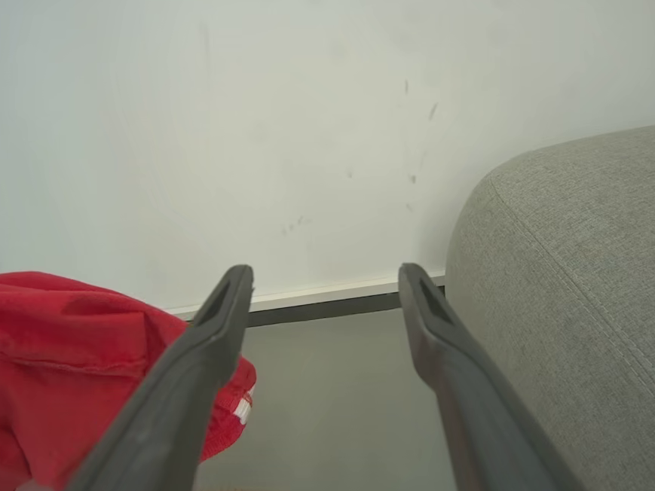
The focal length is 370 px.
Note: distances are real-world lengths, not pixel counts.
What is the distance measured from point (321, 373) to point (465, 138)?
41.4cm

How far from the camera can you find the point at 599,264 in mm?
225

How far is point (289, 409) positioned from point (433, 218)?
0.37 m

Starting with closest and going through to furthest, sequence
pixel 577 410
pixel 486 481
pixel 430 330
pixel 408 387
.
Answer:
pixel 486 481
pixel 430 330
pixel 577 410
pixel 408 387

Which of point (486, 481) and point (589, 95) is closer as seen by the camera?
point (486, 481)

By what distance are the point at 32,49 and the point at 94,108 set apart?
9.1cm

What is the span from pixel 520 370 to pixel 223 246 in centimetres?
46.7

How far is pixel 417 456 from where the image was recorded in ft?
1.48

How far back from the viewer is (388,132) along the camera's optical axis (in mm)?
490

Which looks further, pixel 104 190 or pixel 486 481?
pixel 104 190

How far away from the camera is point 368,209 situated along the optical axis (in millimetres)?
552

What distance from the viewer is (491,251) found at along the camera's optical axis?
321 mm

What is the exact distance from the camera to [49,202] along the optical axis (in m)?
0.56

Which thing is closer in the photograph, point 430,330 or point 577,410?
point 430,330

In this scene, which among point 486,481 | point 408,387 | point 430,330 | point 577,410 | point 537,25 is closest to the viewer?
point 486,481

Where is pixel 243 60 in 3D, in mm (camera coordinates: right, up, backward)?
(-100, 223, -453)

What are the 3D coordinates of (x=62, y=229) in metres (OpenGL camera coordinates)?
(-0.420, 0.026, -0.587)

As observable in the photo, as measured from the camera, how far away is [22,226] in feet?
1.92

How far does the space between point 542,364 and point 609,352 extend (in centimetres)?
4.8

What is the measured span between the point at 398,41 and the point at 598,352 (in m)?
0.39

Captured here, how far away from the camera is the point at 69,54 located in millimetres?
454

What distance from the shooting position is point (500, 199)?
0.33 metres

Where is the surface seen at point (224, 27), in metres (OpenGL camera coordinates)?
(-0.118, 0.252, -0.435)
